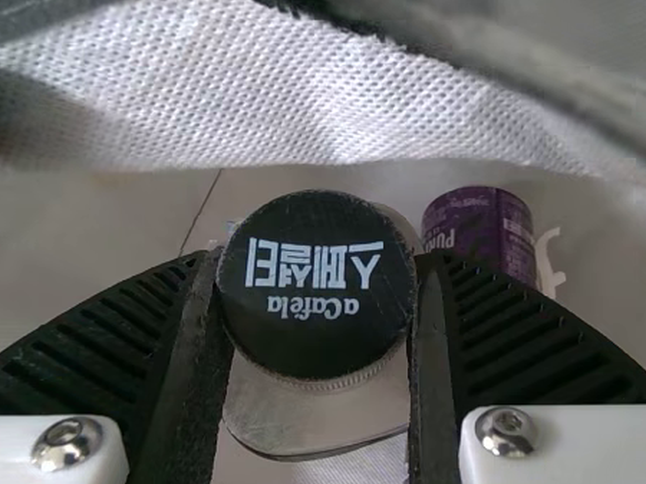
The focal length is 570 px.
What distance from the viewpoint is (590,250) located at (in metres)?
0.28

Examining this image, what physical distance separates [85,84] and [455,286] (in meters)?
0.07

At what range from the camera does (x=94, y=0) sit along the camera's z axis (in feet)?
0.24

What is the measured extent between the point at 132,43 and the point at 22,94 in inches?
0.70

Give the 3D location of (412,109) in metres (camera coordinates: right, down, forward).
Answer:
(0.014, -0.020, 0.084)

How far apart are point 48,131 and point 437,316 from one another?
6.7 cm

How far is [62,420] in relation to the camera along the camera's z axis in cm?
6.7

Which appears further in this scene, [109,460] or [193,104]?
[193,104]

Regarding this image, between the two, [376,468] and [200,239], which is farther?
[200,239]

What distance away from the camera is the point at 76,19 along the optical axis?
0.243ft

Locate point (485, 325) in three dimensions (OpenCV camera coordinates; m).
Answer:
(0.027, 0.014, 0.091)

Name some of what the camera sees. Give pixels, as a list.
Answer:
- purple can (478, 231)

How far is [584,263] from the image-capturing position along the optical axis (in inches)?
11.02

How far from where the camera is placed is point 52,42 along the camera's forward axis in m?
0.08

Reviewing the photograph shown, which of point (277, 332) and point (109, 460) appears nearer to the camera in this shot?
point (109, 460)

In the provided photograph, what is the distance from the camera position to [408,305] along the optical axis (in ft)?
0.34

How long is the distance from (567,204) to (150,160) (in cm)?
26.0

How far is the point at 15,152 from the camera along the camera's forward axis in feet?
0.29
